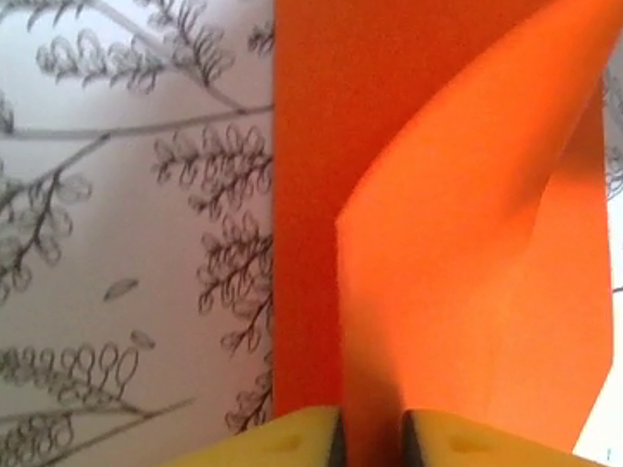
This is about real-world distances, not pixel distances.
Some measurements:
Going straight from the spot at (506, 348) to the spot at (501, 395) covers 0.010m.
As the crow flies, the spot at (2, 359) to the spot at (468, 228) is 0.067m.
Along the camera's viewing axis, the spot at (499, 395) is 0.134m out.
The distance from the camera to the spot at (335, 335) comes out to 0.114m.
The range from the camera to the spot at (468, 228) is 0.103m.
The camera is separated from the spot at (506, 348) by 0.133m.
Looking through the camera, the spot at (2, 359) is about 0.087m away.
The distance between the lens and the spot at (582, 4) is 0.095m.
